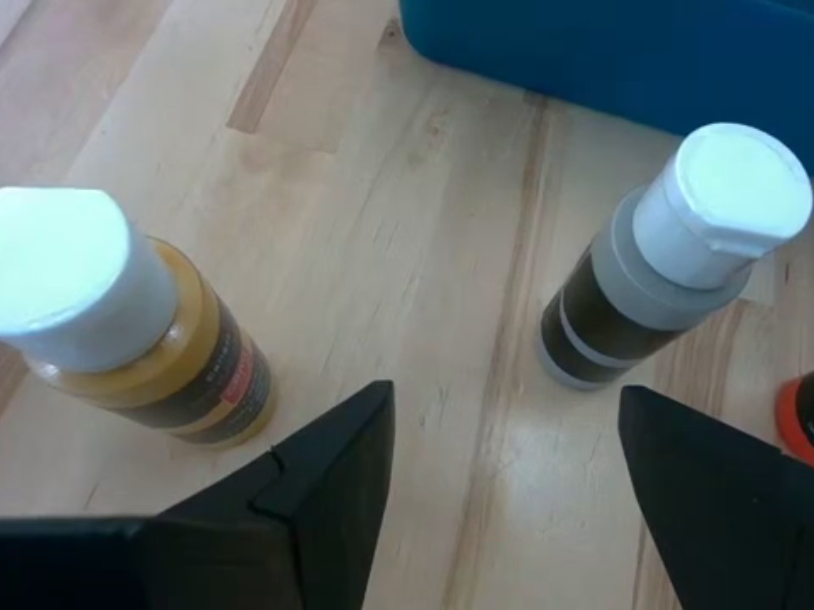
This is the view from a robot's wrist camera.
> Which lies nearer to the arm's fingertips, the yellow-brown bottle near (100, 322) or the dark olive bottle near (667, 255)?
dark olive bottle
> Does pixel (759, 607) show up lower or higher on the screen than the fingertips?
lower
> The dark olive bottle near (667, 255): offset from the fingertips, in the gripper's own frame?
right 0.031 m / up 0.029 m / forward 0.009 m
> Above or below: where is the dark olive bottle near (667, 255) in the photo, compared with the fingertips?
above
